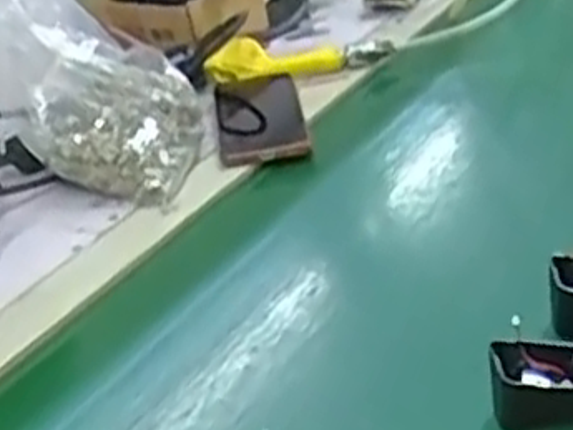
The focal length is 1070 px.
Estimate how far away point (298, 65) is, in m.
1.015
